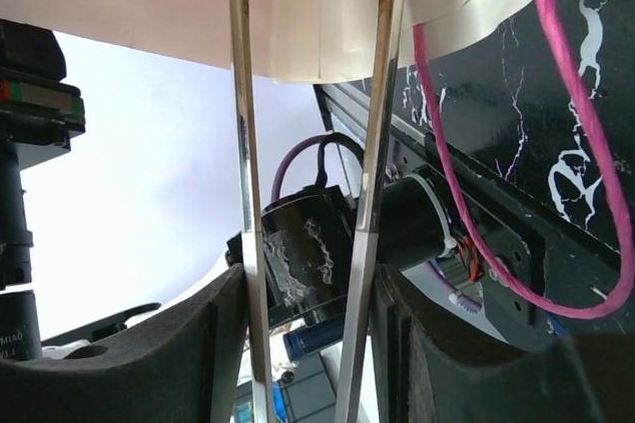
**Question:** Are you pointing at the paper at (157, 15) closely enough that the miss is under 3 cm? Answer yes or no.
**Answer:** no

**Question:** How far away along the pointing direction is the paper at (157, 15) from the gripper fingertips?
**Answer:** 9.2 cm

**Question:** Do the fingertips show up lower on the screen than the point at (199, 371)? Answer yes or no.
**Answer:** no

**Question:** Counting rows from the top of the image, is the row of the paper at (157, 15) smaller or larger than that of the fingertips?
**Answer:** smaller

